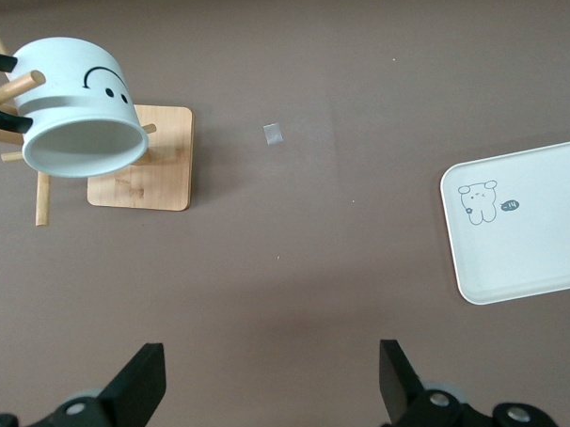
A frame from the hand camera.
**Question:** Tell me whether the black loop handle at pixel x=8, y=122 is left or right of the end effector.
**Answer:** Left

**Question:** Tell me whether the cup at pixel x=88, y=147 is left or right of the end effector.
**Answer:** Left

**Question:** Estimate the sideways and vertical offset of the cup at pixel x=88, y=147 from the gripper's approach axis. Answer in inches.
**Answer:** Left: 8 in, up: 4 in

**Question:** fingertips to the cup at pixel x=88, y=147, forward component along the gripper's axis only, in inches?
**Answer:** 8 in

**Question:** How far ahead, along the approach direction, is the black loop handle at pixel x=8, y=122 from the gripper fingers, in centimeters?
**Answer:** 12 cm

